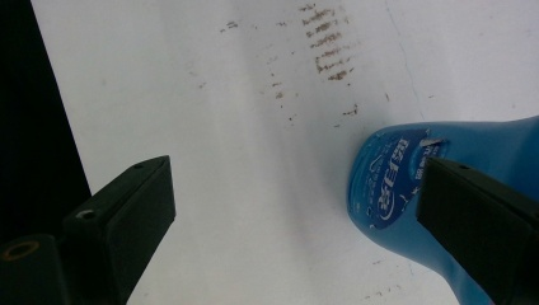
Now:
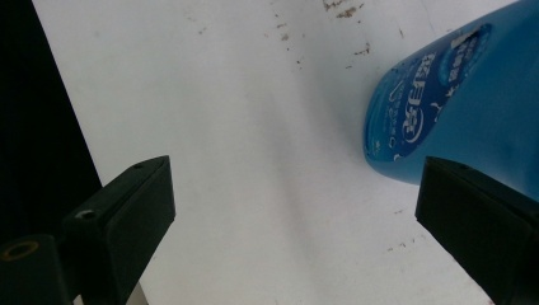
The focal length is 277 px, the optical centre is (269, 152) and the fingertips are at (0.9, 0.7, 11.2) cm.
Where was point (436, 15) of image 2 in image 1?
[420, 83]
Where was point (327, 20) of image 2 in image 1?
[319, 82]
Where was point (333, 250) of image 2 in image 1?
[315, 295]
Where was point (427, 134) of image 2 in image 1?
[396, 219]
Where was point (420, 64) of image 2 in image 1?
[396, 145]
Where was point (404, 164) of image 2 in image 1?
[378, 235]
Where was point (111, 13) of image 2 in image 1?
[118, 64]
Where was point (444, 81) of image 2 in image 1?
[412, 176]
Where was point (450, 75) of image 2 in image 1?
[417, 172]
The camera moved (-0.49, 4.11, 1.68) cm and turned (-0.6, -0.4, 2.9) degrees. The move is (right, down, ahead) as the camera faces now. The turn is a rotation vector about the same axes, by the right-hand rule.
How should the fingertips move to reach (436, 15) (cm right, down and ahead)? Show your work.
Match in image 1: (420, 83)
Lens distortion: small
Corrected for the turn = (420, 83) rotated by (0.6, 0.4, -2.9) degrees = (419, 72)
Parallax in y = 72 - 15 = 57 px
Pixels from centre = 72 - 152 = -80 px
Depth = (focal length * move down - pixels from centre * move ahead) / parallax = (277 * 4.11 - (-80) * 1.68) / 57 = (1138.47 - (-134.4)) / 57 = 1272.87 / 57 = 22.3 cm
Right of the camera: about 13.6 cm
Down from the camera: about -11.1 cm
From the fingertips = (right, down, depth) - fingertips = (13.6, -11.1, 22.3) - (0.9, 0.7, 11.2) = (12.7, -11.8, 11.1) cm
Between the fingers? no
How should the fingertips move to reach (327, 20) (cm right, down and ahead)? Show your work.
Match in image 1: (319, 82)
Lens distortion: small
Corrected for the turn = (319, 82) rotated by (0.6, 0.4, -2.9) degrees = (317, 76)
Parallax in y = 76 - 20 = 56 px
Pixels from centre = 76 - 152 = -76 px
Depth = (focal length * move down - pixels from centre * move ahead) / parallax = (277 * 4.11 - (-76) * 1.68) / 56 = (1138.47 - (-127.68)) / 56 = 1266.15 / 56 = 22.6 cm
Right of the camera = (x - centre x) * depth / focal length = (327 - 269) * 22.6 / 277 = 4.7 cm
Down from the camera = (y - centre y) * depth / focal length = (20 - 152) * 22.6 / 277 = -10.8 cm
From the fingertips = (right, down, depth) - fingertips = (4.7, -10.8, 22.6) - (0.9, 0.7, 11.2) = (3.8, -11.5, 11.4) cm
Between the fingers? no
